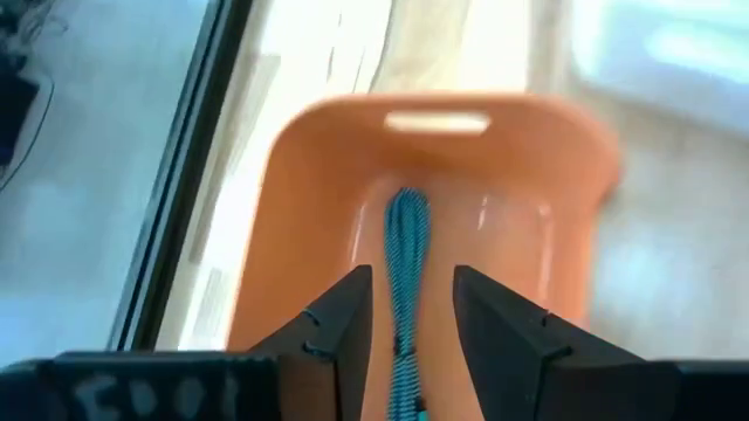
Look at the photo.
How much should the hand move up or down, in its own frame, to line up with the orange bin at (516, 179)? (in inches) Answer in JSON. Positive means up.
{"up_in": 0.2}
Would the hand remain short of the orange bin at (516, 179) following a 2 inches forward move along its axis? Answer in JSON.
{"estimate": true}
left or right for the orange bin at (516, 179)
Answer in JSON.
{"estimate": "right"}
